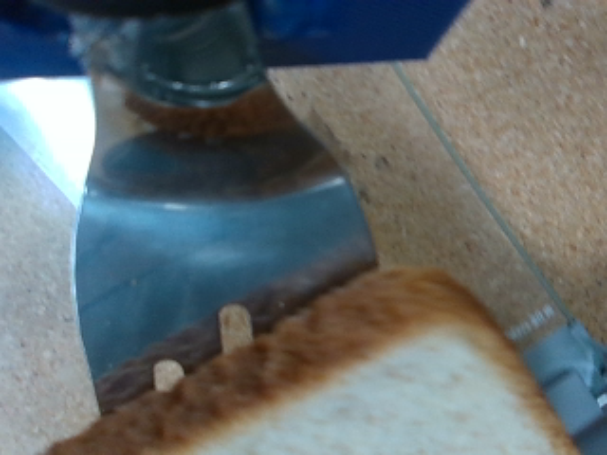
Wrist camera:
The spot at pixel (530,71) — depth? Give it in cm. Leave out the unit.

19.6

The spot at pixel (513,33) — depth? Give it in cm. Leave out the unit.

19.4

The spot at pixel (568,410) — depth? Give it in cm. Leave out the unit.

14.1

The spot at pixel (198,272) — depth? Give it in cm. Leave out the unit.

8.1

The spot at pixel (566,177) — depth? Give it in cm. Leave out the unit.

20.4

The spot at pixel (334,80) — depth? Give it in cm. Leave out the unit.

19.1

